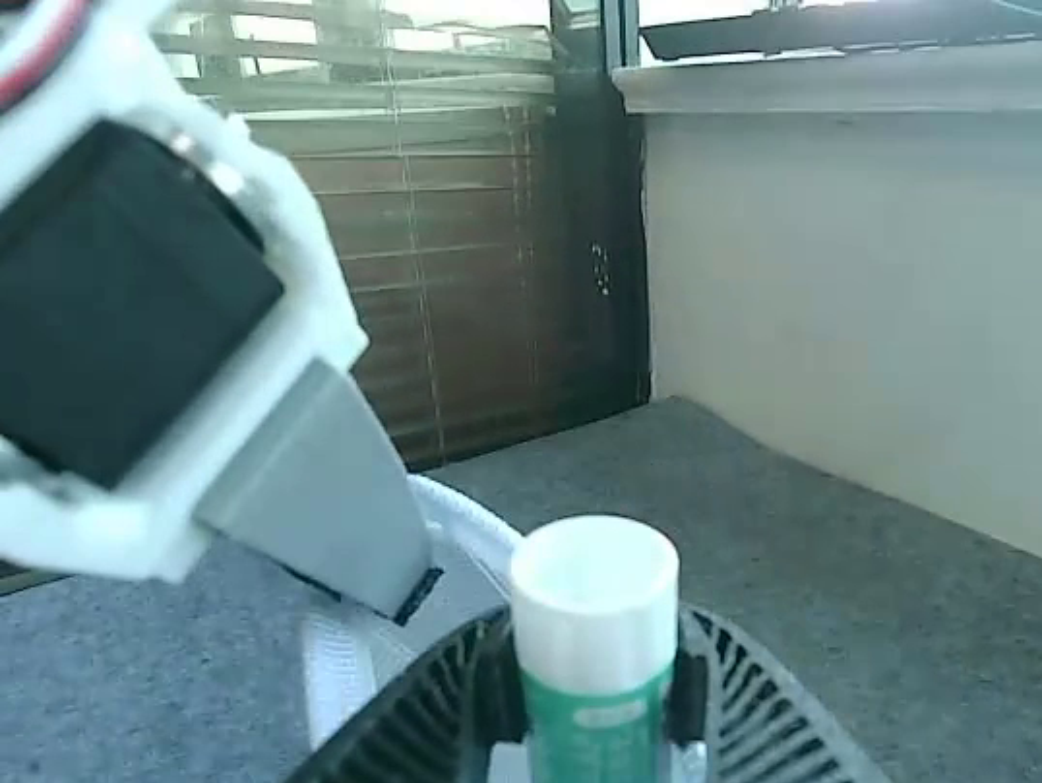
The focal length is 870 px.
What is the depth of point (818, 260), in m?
0.693
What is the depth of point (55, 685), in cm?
50.0
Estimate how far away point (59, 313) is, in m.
0.118
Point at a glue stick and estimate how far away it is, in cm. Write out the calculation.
Pixel: (591, 745)
Edge pixels: (529, 722), (665, 722)
Apparent span = 665 - 529 = 136 px
True span ≈ 1.8 cm
Distance = focal length × true span / apparent span = 870 × 1.8 / 136 = 11.5 cm
